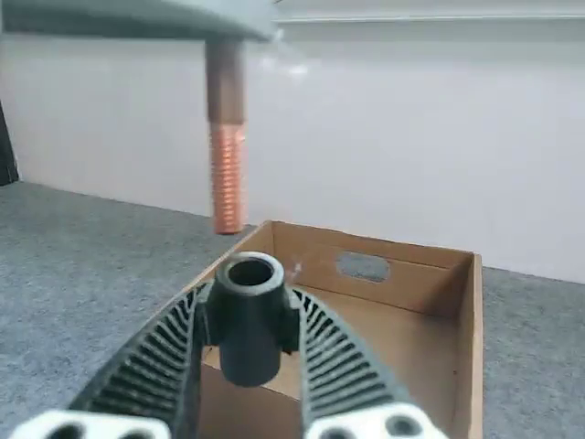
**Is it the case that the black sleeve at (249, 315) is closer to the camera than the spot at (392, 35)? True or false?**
true

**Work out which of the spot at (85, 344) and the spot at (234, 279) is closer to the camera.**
the spot at (234, 279)

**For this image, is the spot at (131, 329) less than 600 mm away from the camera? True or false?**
true

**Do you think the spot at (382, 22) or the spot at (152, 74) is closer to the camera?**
the spot at (382, 22)

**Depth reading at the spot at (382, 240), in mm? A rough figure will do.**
363 mm

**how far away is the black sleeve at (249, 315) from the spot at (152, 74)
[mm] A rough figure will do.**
527 mm

